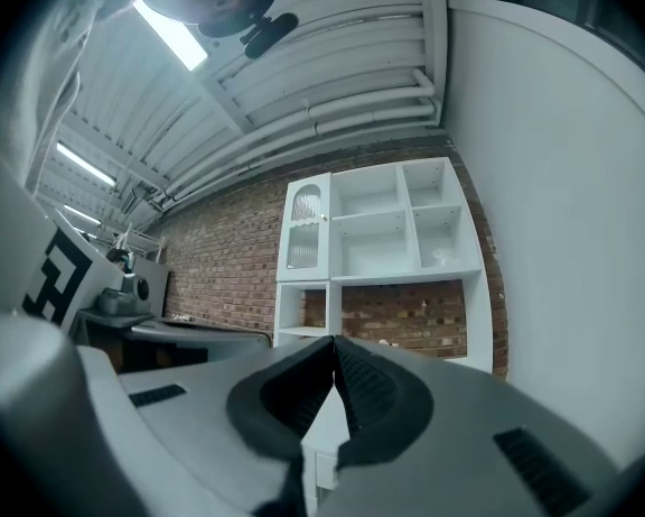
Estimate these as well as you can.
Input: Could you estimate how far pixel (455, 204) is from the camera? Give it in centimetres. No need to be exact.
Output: about 64 centimetres
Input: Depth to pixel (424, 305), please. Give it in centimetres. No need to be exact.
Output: about 84 centimetres
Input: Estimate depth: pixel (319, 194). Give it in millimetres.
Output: about 926 millimetres
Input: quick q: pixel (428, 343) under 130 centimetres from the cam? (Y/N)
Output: Y
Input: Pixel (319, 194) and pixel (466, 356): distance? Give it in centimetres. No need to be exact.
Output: about 120 centimetres
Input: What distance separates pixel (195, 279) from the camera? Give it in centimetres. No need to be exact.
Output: about 165 centimetres
